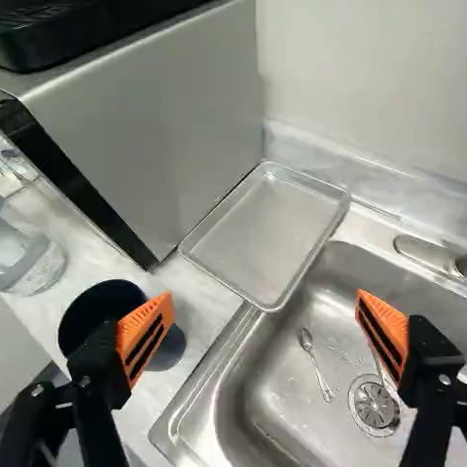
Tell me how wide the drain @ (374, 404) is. The estimated width of the drain @ (374, 404) is 0.097 m.
